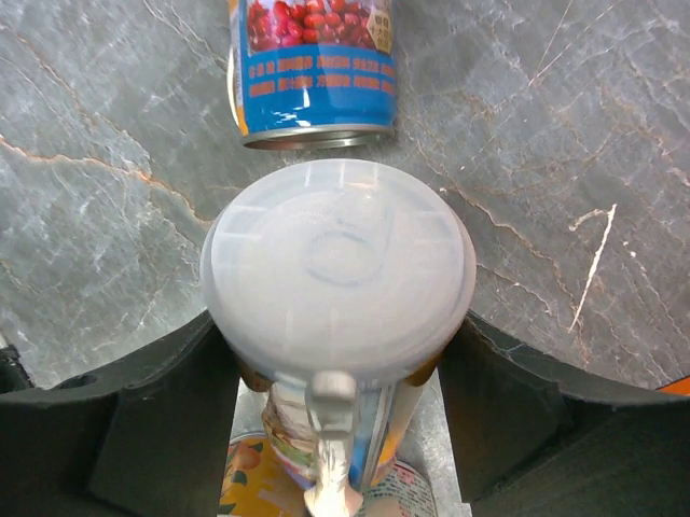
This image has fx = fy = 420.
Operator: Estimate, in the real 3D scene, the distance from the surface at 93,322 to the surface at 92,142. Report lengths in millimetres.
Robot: roughly 98 millimetres
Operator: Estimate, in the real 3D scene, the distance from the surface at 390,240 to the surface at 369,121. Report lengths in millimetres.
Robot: roughly 75 millimetres
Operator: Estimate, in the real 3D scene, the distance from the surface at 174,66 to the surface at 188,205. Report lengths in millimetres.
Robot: roughly 69 millimetres
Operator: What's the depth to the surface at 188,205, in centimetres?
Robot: roughly 22.1 centimetres
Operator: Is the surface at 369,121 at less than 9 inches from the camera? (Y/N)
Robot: Y
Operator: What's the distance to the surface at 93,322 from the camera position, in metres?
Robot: roughly 0.235 metres
